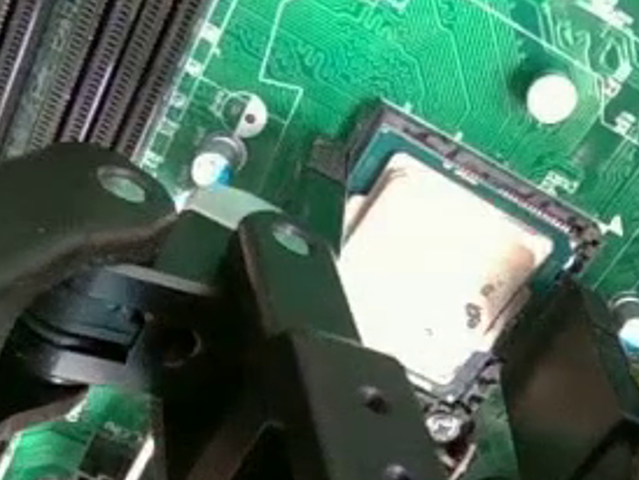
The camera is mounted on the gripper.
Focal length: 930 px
What's the depth of the spot at pixel column 579, row 224 in this frame? Tell me briefly. Answer: About 14.7 centimetres.
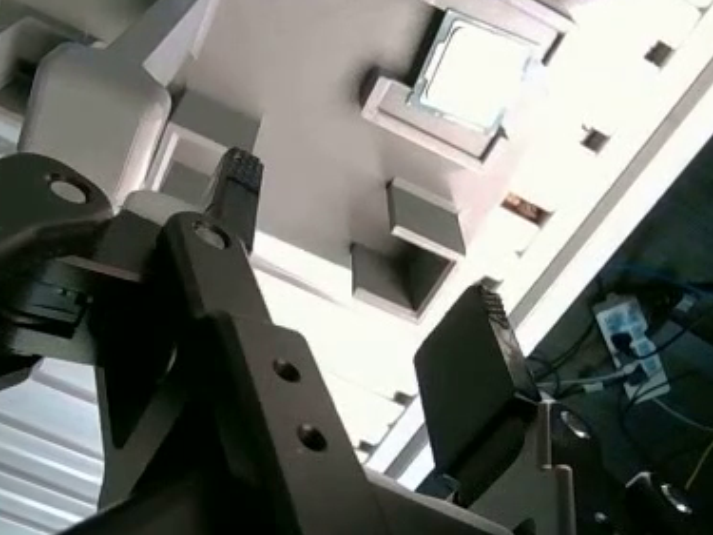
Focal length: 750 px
What's the depth of the spot at pixel column 346, row 56 in this frame? Tell me briefly. Answer: About 30.2 centimetres.
